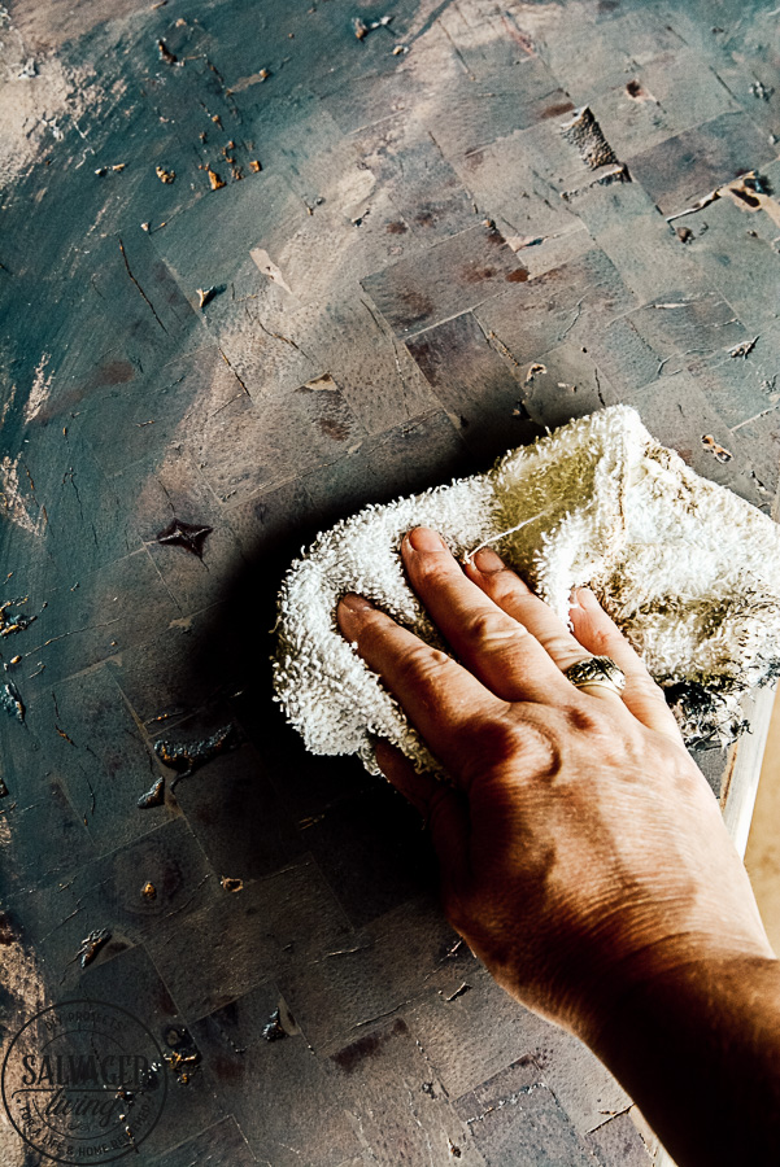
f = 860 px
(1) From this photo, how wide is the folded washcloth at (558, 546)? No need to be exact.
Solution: 12 centimeters
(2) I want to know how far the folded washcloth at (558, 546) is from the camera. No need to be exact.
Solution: 31 centimeters
